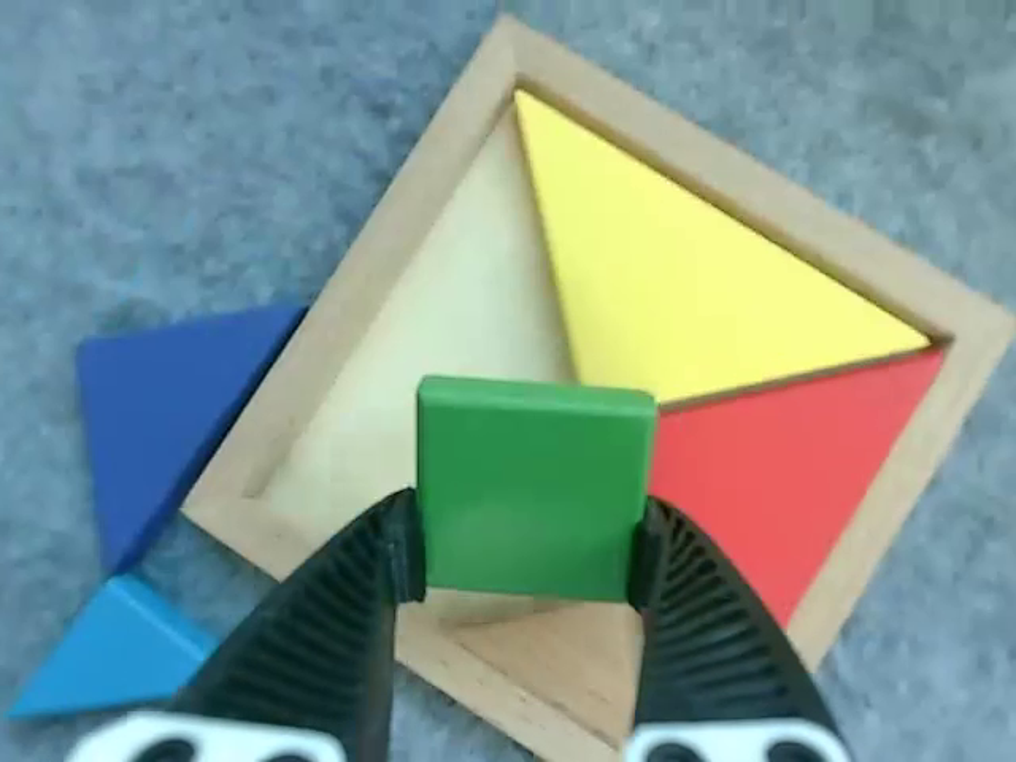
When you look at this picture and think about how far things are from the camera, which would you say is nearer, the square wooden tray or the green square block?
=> the green square block
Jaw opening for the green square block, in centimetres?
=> roughly 3.6 centimeters
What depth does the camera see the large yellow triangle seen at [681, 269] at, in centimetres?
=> roughly 14.4 centimeters
